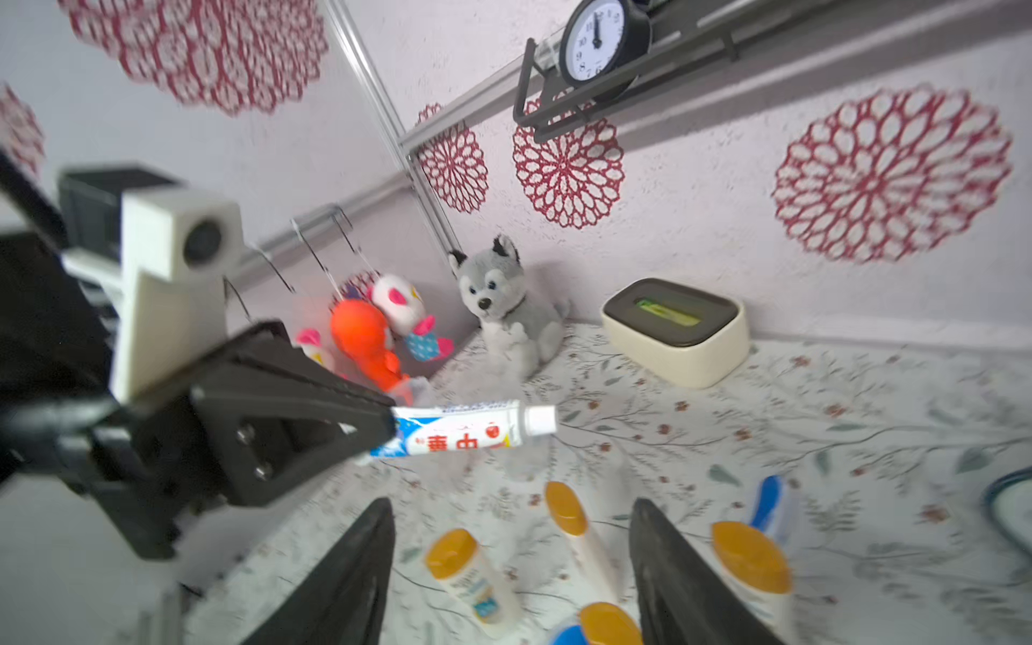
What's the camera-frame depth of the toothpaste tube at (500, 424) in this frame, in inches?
About 5.5 in.
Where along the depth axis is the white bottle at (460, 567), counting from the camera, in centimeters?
It's about 29.3 cm away.
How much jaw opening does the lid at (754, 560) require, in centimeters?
2.9 cm or so.
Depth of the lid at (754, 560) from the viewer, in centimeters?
The lid at (754, 560) sits about 20.4 cm away.
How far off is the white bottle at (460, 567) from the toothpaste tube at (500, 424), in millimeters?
I'd say 219 mm.
